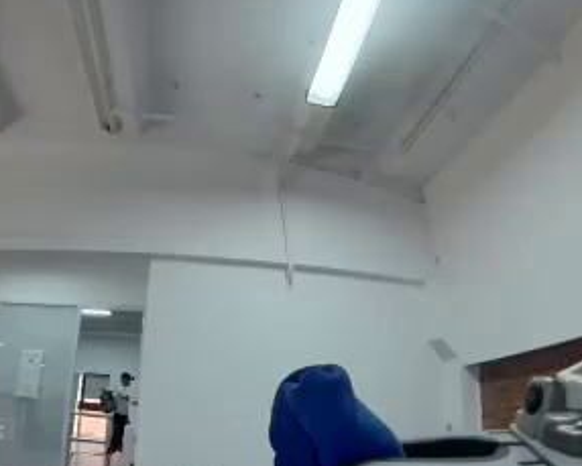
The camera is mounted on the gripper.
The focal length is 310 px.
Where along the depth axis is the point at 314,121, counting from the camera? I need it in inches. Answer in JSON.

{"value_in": 104.7}

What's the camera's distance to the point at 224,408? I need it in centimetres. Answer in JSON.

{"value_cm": 171.5}

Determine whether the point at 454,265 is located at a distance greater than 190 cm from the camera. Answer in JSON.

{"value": true}

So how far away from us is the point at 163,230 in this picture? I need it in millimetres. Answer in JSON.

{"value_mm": 2153}

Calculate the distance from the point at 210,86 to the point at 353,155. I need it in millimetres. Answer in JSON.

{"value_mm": 1398}

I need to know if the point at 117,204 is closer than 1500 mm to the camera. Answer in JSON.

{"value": false}

